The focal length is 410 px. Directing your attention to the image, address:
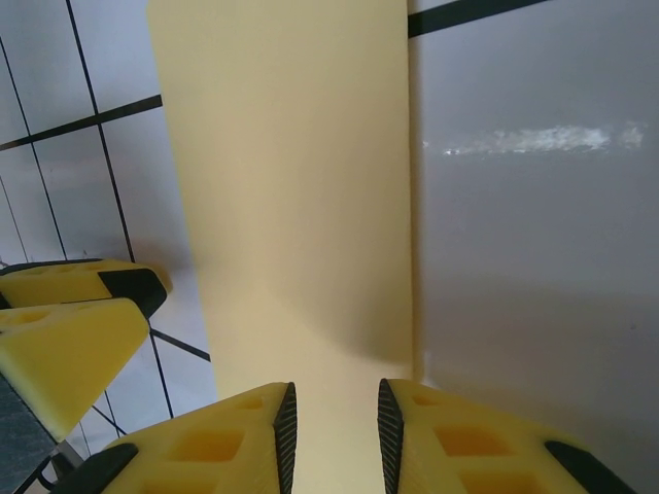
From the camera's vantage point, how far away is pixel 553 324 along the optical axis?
0.075m

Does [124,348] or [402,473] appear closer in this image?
[402,473]

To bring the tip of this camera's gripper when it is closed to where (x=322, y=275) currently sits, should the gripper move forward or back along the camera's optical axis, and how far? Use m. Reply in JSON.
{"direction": "forward", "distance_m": 0.018}

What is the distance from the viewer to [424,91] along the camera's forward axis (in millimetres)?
79

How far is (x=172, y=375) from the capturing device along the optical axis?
0.198 m

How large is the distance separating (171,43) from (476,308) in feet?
0.385

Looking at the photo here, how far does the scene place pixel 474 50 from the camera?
0.232 ft

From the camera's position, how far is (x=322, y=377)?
123mm

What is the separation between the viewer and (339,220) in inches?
4.00

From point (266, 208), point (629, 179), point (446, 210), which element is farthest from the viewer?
point (266, 208)

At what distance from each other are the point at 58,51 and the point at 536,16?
0.199 meters

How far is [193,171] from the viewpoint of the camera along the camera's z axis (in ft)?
0.449

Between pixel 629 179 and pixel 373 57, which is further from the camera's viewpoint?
pixel 373 57

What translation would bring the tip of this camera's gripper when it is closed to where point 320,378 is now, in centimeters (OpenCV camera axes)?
(-0.5, 0.4, 3.1)

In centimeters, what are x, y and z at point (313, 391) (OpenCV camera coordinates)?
(-0.5, 4.4, 12.8)

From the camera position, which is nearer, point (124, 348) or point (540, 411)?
point (540, 411)

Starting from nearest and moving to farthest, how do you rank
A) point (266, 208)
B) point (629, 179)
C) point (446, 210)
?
point (629, 179) → point (446, 210) → point (266, 208)

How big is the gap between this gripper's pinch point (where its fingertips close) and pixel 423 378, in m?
0.022

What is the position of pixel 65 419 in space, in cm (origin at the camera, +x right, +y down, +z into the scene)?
(-7.4, 4.7, 11.3)

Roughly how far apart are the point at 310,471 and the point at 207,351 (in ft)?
0.203

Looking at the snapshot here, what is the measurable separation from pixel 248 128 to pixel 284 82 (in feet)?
0.061

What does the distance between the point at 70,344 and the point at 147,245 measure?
0.214ft

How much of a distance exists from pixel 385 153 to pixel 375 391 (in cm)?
6.3

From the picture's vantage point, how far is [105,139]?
173 mm

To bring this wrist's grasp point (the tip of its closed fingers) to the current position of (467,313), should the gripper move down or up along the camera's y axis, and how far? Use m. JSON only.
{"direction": "up", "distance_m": 0.021}

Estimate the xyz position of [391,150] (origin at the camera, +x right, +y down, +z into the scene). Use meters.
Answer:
(0.013, -0.021, 0.087)

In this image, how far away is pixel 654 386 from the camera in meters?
0.067
